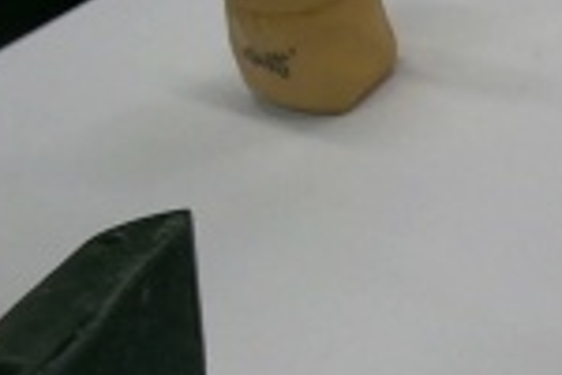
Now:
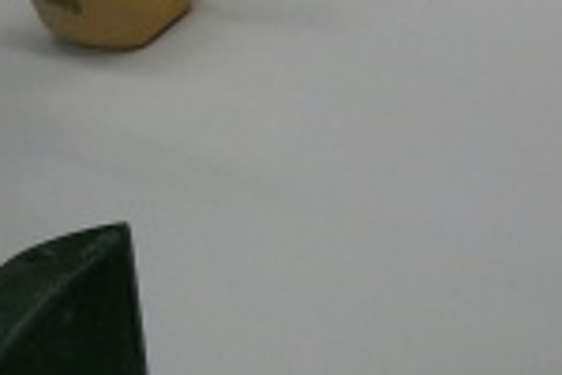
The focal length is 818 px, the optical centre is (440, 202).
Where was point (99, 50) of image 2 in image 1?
[302, 113]
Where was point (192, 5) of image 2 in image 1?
[394, 68]
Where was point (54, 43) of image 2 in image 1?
[255, 102]
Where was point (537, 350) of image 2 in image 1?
out of view
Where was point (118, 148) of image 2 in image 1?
[328, 227]
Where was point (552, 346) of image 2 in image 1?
out of view
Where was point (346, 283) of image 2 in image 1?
out of view
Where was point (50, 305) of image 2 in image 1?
on the gripper
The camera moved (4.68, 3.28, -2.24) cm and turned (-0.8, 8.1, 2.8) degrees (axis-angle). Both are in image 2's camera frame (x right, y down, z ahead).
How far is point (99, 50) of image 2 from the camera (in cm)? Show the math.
In image 1: (302, 113)
Lens distortion: small
Corrected for the turn = (302, 113) rotated by (0.8, -8.1, -2.8) degrees = (174, 108)
Disparity in x = 174 - 99 = 75 px
Pixels from centre = 174 - 440 = -266 px
Depth = (focal length * move right - pixels from centre * move ahead) / disparity = (818 * 4.68 - (-266) * (-2.24)) / 75 = (3828.24 - 595.84) / 75 = 3232.4 / 75 = 43.1 cm
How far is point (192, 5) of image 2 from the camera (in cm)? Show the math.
In image 1: (394, 68)
Lens distortion: small
Corrected for the turn = (394, 68) rotated by (0.8, -8.1, -2.8) degrees = (269, 59)
Disparity in x = 269 - 192 = 77 px
Pixels from centre = 269 - 440 = -171 px
Depth = (focal length * move right - pixels from centre * move ahead) / disparity = (818 * 4.68 - (-171) * (-2.24)) / 77 = (3828.24 - 383.04) / 77 = 3445.2 / 77 = 44.7 cm
